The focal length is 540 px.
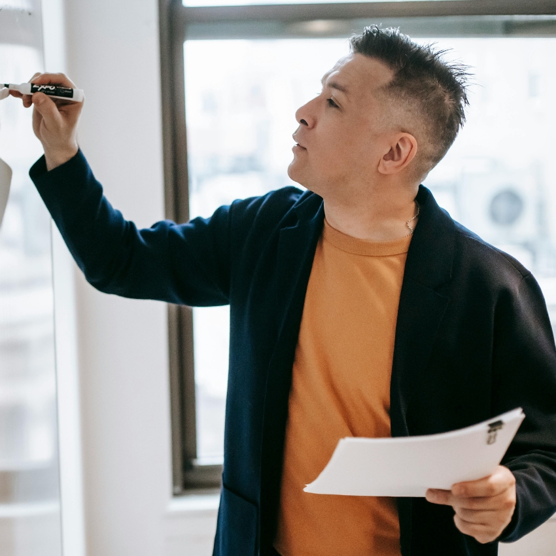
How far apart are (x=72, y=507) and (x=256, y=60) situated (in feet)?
4.65

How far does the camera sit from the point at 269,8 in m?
1.68

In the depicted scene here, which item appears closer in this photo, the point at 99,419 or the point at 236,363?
the point at 236,363

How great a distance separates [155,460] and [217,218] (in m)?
0.91

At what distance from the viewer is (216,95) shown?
173 cm

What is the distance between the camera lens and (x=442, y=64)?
1.07 meters

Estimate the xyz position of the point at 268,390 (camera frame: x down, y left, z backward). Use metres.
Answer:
(0.20, 0.02, -0.96)

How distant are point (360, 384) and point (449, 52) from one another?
2.35 feet

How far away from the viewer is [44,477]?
3.48 feet

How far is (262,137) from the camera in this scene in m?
1.76

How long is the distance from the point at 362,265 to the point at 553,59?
1.28 metres

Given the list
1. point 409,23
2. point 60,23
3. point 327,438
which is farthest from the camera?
point 409,23

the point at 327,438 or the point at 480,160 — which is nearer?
the point at 327,438

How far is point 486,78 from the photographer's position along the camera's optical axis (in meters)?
1.77

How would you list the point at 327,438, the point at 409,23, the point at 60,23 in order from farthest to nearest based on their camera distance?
the point at 409,23 > the point at 60,23 > the point at 327,438

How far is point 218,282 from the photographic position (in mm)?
1132

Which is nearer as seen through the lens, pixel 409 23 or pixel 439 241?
pixel 439 241

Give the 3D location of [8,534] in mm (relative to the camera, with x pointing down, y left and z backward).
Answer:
(385, 405, -811)

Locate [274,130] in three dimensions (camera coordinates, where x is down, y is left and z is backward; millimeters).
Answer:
(-481, 12, -1759)

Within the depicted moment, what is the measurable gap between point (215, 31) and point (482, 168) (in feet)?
3.21

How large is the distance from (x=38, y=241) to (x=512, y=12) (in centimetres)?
159

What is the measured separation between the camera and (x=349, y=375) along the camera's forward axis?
960 millimetres

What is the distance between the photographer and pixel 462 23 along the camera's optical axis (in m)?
1.73
